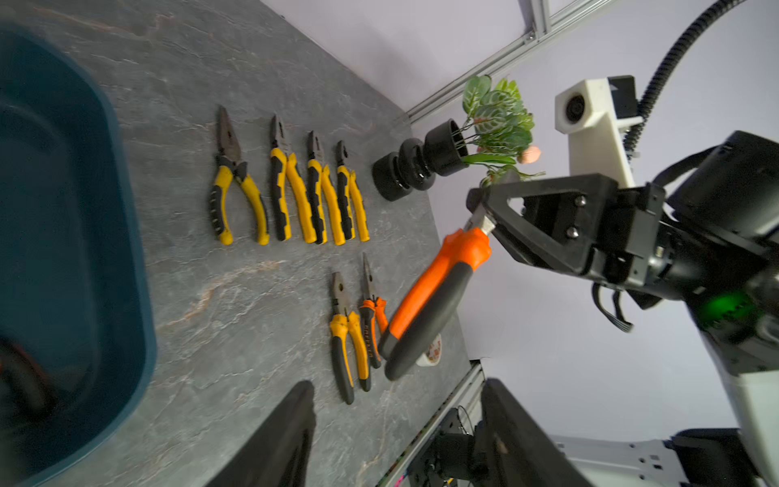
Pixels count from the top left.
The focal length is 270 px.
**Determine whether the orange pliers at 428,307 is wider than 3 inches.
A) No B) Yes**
A

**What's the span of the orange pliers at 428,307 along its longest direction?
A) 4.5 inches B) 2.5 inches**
A

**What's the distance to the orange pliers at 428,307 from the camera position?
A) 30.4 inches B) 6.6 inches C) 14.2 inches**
B

